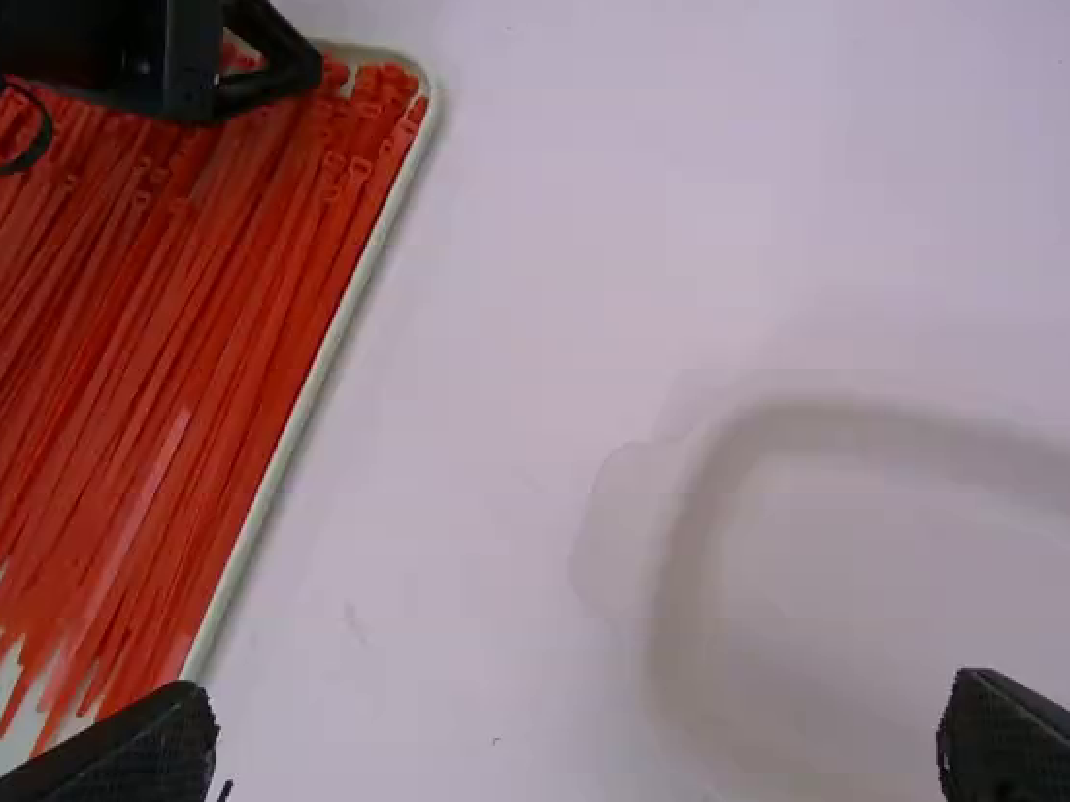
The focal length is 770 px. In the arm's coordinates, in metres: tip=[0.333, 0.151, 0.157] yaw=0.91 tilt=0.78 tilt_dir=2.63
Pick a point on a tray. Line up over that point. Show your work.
Tray: at (243, 373)
Where the gripper would land: (662, 701)
Gap right in the picture ~ -0.175 m
Gap up in the picture ~ 0.137 m
Picture right, in the arm's axes = (cos(yaw), sin(yaw)) = (cos(0.91), sin(0.91)) = (0.614, 0.790)
Picture up, in the arm's axes = (-sin(yaw), cos(yaw)) = (-0.790, 0.614)
Move = gap right * picture right + gap up * picture up = -0.175 * (0.614, 0.790) + 0.137 * (-0.790, 0.614) = (-0.216, -0.054) m
Target = tip + move = (0.333, 0.151) + (-0.216, -0.054) = (0.117, 0.097) m
Length of the move = sqrt((-0.216)**2 + (-0.054)**2) = 0.223 m
Already lined up (within 0.02 m)? 0.223 >= 0.02, so no
